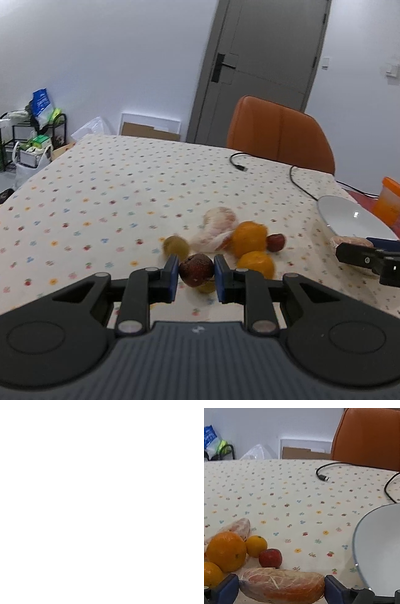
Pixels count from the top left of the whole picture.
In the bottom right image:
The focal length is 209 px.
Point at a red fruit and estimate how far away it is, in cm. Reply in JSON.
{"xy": [270, 558], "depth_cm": 20.8}
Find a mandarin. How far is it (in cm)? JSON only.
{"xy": [256, 545], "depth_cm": 22.3}
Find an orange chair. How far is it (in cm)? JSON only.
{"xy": [399, 436], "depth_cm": 52.9}
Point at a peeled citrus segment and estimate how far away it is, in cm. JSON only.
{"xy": [283, 587], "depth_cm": 12.7}
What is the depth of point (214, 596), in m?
0.099
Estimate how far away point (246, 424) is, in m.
1.679
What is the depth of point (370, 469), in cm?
45.2
